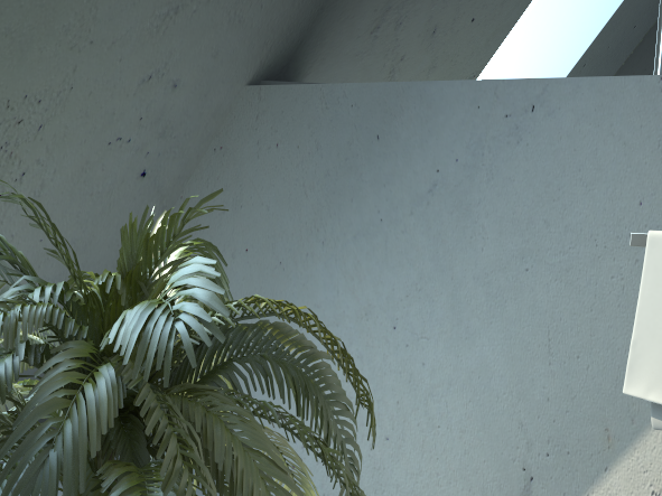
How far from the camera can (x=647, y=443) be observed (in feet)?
7.43

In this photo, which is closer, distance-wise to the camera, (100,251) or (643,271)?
(643,271)

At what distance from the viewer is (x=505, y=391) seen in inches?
97.8

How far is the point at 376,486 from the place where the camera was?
2713 mm

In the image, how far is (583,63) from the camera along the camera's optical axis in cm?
250

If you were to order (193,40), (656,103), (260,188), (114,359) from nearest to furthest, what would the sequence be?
(114,359) → (656,103) → (193,40) → (260,188)

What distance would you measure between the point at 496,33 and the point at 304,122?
0.60 m

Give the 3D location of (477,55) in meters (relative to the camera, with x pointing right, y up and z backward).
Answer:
(0.39, 0.52, -2.67)

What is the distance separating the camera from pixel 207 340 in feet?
4.78

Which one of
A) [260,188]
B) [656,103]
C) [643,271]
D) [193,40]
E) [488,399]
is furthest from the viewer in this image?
[260,188]

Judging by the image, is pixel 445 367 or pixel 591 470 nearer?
pixel 591 470

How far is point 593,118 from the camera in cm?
235

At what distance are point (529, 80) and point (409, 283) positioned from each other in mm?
615

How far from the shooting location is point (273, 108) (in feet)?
9.64

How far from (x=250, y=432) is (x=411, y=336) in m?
1.06

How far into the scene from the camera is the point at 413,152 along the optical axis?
104 inches

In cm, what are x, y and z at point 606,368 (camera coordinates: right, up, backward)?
(66, -29, -233)

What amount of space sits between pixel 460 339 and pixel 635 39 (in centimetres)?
86

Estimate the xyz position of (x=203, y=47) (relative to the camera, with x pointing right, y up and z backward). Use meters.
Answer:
(-0.35, 0.55, -2.78)

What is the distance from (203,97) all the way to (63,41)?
544 millimetres

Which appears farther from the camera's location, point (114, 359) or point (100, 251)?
point (100, 251)

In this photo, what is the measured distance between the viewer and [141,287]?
1782 millimetres

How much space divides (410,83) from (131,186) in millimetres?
902
